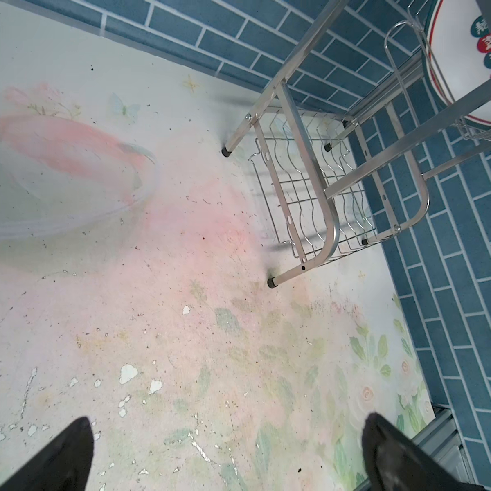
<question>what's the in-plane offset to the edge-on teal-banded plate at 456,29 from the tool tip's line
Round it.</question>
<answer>Needs 9 inches right and 6 inches up to point at the edge-on teal-banded plate at 456,29.</answer>
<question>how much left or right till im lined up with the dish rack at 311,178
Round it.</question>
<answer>I'd say 4 inches right.</answer>
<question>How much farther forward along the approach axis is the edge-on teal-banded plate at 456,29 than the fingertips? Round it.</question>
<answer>Something like 11 inches.</answer>
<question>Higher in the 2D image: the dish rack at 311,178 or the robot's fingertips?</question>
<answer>In the 2D image, the dish rack at 311,178 appears higher than the robot's fingertips.</answer>
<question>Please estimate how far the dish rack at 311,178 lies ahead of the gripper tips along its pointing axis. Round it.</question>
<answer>11 inches.</answer>
